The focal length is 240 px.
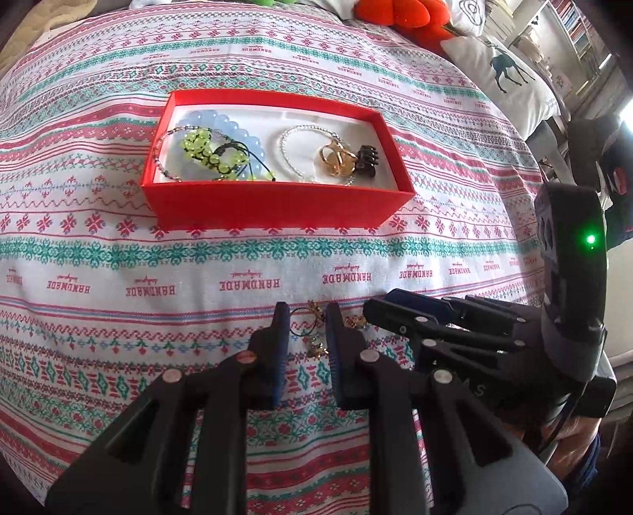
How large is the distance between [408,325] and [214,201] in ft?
0.45

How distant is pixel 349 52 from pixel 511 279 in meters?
0.41

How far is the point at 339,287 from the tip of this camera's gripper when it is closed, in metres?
0.05

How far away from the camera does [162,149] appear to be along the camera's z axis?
0.418ft

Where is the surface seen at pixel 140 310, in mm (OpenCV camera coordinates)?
(-107, 40, 128)

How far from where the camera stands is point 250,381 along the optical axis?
0.07 meters

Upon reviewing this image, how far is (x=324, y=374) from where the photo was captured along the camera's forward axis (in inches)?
5.88

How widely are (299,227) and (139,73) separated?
264 millimetres

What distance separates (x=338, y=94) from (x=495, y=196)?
11.19 inches

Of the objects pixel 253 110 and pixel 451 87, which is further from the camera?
pixel 451 87

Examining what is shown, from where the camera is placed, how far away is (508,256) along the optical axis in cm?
25.4

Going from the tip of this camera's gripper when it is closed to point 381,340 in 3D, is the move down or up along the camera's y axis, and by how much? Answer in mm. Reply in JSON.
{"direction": "down", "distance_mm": 33}

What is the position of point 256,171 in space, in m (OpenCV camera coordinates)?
(-0.031, -0.049, 0.147)

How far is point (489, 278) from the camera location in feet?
0.76

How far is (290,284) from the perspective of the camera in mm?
166

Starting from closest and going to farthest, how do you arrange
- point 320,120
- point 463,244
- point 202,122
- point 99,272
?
point 99,272
point 202,122
point 320,120
point 463,244

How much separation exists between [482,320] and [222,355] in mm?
174

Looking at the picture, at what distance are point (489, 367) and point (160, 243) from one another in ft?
0.67

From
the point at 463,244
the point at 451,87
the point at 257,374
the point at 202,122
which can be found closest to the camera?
the point at 257,374

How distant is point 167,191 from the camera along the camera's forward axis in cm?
11.4

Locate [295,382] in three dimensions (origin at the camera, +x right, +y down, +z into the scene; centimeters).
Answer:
(-0.7, 8.3, 13.7)

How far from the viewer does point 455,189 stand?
0.27 meters

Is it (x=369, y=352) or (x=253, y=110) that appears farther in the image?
(x=253, y=110)

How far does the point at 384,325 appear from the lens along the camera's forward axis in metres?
0.15

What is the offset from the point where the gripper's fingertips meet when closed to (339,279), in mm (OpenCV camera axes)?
(24, -14, 43)

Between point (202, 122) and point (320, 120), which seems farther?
point (320, 120)

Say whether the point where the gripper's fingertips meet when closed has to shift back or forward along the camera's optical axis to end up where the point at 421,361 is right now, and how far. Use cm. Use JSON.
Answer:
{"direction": "back", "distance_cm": 3.8}
